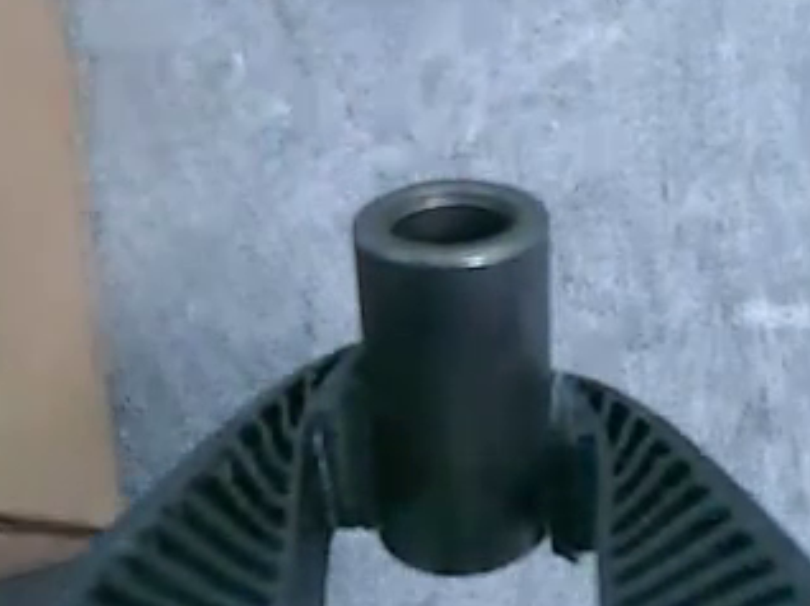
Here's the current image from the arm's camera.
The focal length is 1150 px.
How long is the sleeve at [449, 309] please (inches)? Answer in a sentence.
It's 1.6 in long.
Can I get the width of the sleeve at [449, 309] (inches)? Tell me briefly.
roughly 0.8 in
